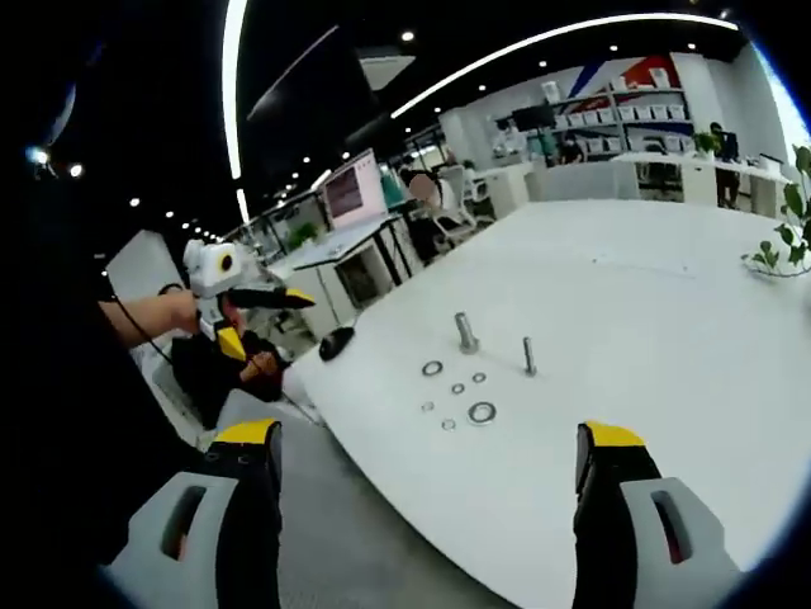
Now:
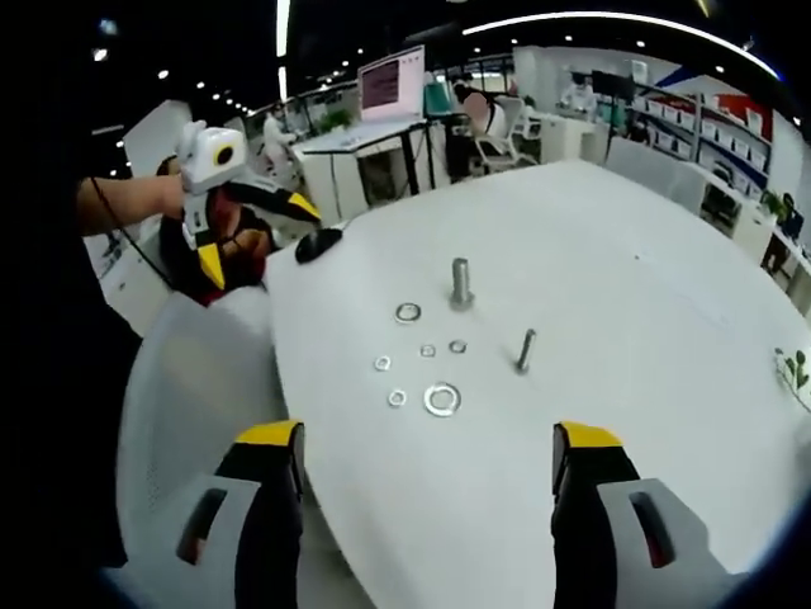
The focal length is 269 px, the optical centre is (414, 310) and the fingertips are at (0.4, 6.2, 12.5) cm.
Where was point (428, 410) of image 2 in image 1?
[474, 424]
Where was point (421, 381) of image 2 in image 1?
[461, 408]
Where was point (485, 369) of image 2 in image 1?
[505, 384]
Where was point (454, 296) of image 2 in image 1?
[463, 343]
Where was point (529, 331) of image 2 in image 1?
[525, 339]
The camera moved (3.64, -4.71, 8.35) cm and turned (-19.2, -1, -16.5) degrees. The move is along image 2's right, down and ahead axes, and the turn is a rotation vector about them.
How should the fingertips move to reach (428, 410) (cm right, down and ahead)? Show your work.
In image 1: (474, 424)
Lens distortion: too large to triangulate
Estimated depth ≈ 24.4 cm
Right of the camera ≈ 1.3 cm
Down from the camera ≈ 9.6 cm
From the fingertips = (right, down, depth) − fingertips = (1.3, 9.6, 24.4) − (0.4, 6.2, 12.5) = (0.9, 3.4, 11.9) cm
Between the fingers? no
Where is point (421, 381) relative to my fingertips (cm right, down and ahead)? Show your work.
In image 1: (461, 408)
Lens distortion: too large to triangulate
Estimated depth ≈ 26.9 cm
Right of the camera ≈ 0.7 cm
Down from the camera ≈ 7.3 cm
From the fingertips = (right, down, depth) − fingertips = (0.7, 7.3, 26.9) − (0.4, 6.2, 12.5) = (0.3, 1.1, 14.4) cm
Between the fingers? no
